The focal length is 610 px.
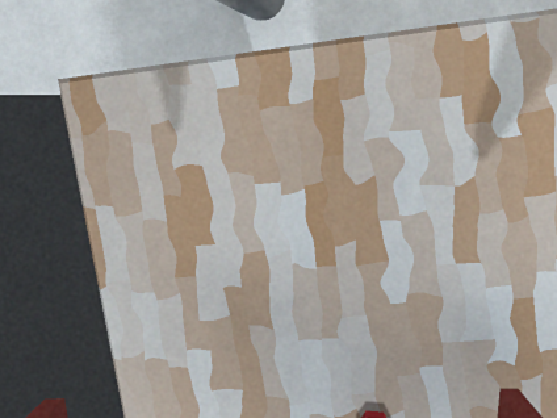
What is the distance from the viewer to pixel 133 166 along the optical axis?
25.0 cm

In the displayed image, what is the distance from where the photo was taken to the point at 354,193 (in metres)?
0.234

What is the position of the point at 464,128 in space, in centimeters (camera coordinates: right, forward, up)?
(6.9, 22.1, 3.0)

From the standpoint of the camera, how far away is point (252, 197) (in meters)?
0.243

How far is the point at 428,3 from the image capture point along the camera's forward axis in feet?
3.536

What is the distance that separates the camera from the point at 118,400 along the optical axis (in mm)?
521

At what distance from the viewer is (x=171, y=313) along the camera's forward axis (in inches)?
10.20

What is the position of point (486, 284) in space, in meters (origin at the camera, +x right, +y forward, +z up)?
(0.081, 0.230, -0.029)

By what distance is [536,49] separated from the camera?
0.211 metres

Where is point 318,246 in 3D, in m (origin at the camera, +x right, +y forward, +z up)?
(0.016, 0.241, -0.015)

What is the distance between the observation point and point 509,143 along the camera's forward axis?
219mm

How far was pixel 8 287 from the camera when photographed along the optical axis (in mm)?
405
